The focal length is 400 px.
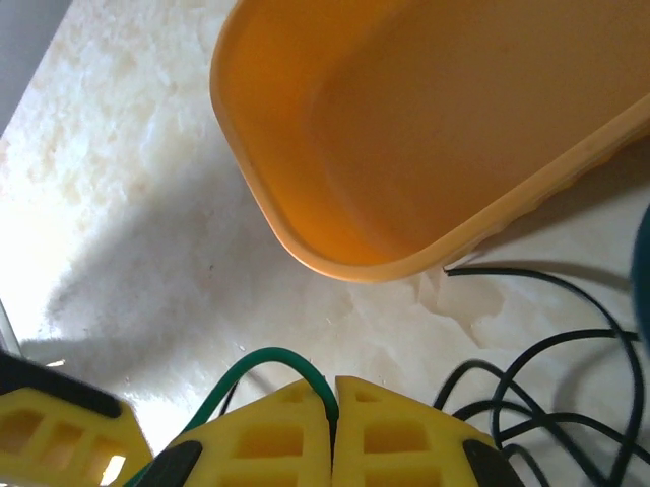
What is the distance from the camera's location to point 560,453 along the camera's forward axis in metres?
0.153

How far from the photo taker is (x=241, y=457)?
0.063 m

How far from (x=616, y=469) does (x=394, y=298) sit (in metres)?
0.105

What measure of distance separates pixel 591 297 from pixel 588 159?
0.073 m

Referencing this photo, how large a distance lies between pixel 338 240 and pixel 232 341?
4.28 inches

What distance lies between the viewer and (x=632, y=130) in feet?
0.343

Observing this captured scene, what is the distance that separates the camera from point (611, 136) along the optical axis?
0.106 meters

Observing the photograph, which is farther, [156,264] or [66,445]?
[156,264]

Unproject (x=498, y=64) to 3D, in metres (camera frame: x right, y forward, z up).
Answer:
(0.082, 0.188, 0.087)

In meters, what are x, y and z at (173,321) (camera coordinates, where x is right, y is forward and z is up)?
(-0.103, 0.269, -0.049)

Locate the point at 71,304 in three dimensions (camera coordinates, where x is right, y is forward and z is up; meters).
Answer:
(-0.212, 0.330, -0.048)

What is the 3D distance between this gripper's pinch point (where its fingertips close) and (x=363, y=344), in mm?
109

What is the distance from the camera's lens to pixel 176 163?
0.970 ft

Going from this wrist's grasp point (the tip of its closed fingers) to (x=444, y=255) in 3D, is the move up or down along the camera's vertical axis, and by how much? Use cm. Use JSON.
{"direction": "up", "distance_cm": 3.3}

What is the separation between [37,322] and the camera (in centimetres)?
35.3

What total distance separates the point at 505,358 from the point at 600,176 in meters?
0.085

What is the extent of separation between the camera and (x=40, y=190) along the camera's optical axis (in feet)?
1.286

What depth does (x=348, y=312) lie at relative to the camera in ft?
0.678

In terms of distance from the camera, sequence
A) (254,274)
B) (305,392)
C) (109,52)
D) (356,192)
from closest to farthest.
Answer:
(305,392) < (356,192) < (254,274) < (109,52)

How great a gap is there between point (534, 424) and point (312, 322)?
11.2 cm

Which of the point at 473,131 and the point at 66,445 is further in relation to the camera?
the point at 473,131

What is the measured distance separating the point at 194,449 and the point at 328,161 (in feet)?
0.598

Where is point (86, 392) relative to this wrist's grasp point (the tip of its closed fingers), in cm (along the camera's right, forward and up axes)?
(-7.1, 2.3, -0.7)

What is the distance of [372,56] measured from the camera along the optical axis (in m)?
0.222

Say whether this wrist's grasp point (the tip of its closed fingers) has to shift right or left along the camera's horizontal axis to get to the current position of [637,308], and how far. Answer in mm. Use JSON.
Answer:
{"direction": "right", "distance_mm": 75}

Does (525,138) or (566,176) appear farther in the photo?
(525,138)

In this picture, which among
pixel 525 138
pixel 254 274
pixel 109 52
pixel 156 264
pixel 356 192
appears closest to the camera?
pixel 525 138
